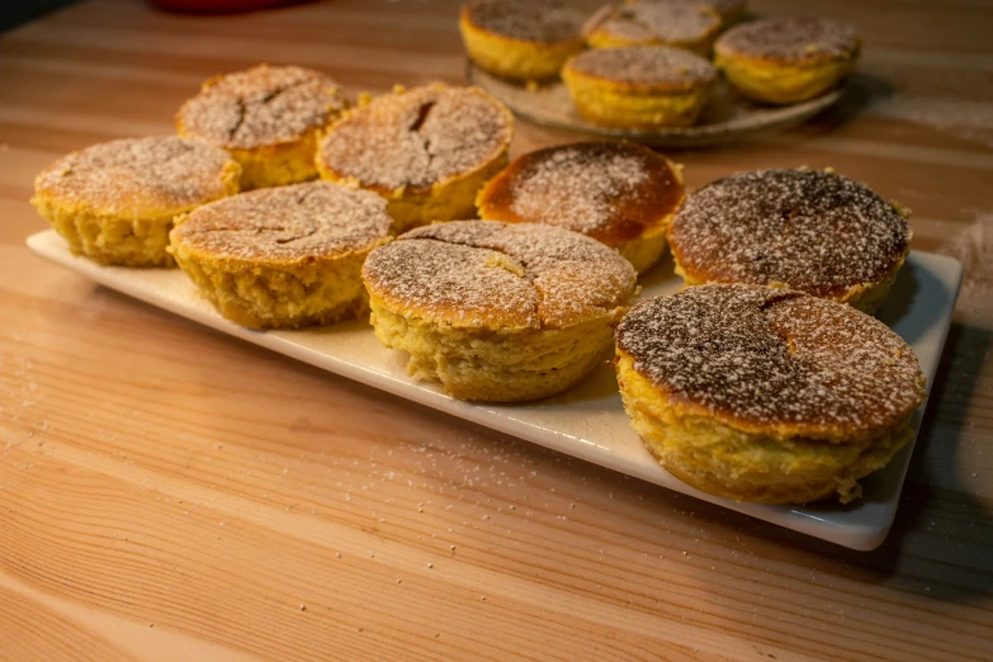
Query: Not the pixel distance, the real one: how far is the white ceramic serving platter seen at (586,401) from the spot at (516,539), in inches? A rough figure will do. Answer in a sentence.
Result: The distance of the white ceramic serving platter seen at (586,401) from the spot at (516,539) is about 2 inches.
Query: Now determine: the spot at (287,400) or the cracked pastry crust seen at (765,392), which is farther from the camera? Answer in a sentence.
Result: As for the spot at (287,400) and the cracked pastry crust seen at (765,392), the farther away is the spot at (287,400).
Query: depth from camera for the white ceramic serving platter seen at (586,401)
(in inches) A rough figure will do. Answer in a sentence.
Result: The white ceramic serving platter seen at (586,401) lies at roughly 15 inches from the camera.
Query: distance camera the spot at (482,344)
(in inches) A rough figure will do. Answer in a sentence.
Result: The estimated depth of the spot at (482,344) from the camera is 14 inches.
Query: Please compute the straight-line distance between the cracked pastry crust seen at (765,392) and the spot at (661,554). (in inches) A rough figure will do. Answer in a sentence.
Result: As the crow flies, the cracked pastry crust seen at (765,392) to the spot at (661,554) is 2 inches.
Query: Quick check: how far is the spot at (287,400) from the spot at (482,344), in inches? A rough figure will do. Answer in a sentence.
Result: The spot at (482,344) lies at a distance from the spot at (287,400) of about 3 inches.
Query: Depth reading at the spot at (661,554), in inches? A rough figure will do. Answer in a sentence.
Result: The spot at (661,554) lies at roughly 14 inches from the camera.
